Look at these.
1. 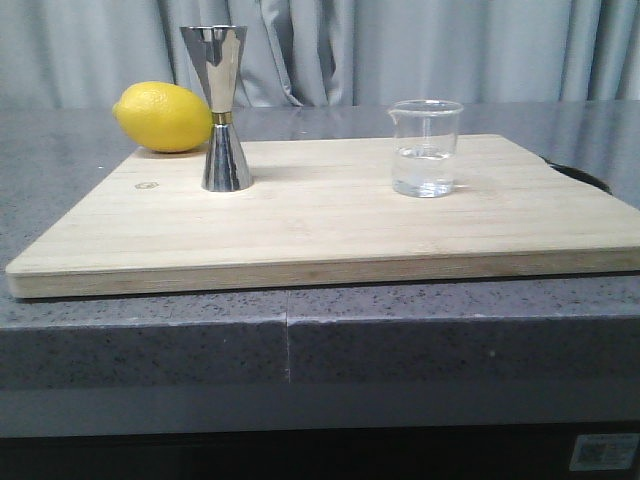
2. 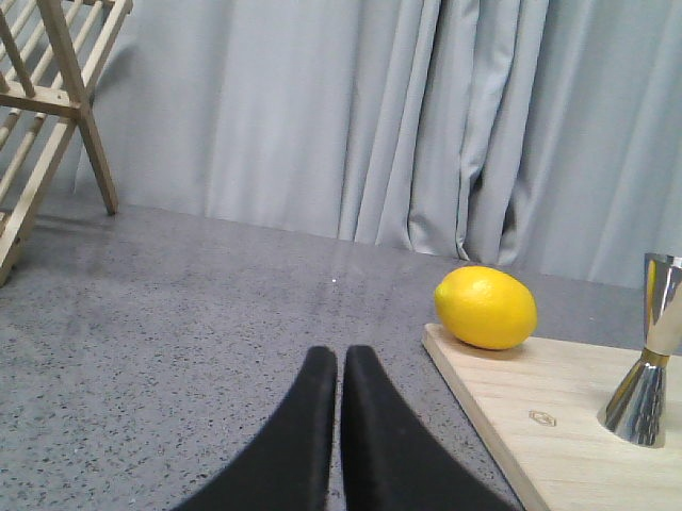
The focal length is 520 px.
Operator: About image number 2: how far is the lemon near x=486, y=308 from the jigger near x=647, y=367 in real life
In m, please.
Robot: Roughly 0.108 meters.
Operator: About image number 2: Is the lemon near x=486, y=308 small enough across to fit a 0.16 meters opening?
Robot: yes
